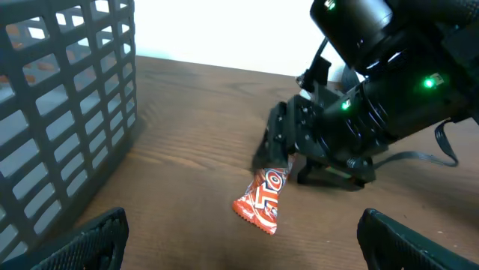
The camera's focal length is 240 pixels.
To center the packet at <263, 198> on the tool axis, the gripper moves 0.026 meters to the right and 0.112 meters down.
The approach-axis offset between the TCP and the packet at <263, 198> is 0.144 meters.
